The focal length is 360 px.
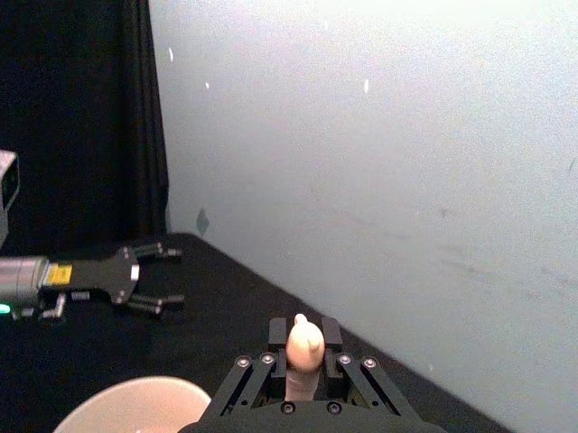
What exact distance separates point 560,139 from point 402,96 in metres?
0.172

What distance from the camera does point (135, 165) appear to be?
0.995m

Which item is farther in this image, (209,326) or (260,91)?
(260,91)

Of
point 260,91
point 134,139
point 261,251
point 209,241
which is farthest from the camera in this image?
point 134,139

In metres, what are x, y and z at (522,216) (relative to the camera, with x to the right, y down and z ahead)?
(0.233, 0.000, 0.350)

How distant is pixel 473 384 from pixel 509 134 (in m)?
0.289

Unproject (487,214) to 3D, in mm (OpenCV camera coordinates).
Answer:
(212, -3, 375)

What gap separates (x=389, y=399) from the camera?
11.8 centimetres

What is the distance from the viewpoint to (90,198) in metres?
0.969

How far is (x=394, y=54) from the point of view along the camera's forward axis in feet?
1.402

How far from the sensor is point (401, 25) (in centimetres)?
41.4

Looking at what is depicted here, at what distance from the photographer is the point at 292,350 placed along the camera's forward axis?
0.145 m

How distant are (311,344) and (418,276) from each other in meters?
0.349

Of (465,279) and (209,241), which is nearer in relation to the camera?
(465,279)

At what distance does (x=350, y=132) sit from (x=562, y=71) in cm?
24.3

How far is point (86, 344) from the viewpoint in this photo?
50.2cm

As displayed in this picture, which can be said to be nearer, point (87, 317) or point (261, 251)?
point (87, 317)

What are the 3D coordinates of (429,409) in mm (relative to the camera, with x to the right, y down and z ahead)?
(163, 221, 403)

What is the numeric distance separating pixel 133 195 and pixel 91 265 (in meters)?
0.656

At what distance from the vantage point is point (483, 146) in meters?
0.368

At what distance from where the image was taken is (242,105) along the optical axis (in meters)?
0.688

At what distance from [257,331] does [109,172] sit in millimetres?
700

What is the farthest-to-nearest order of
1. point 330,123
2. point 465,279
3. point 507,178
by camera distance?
1. point 330,123
2. point 465,279
3. point 507,178
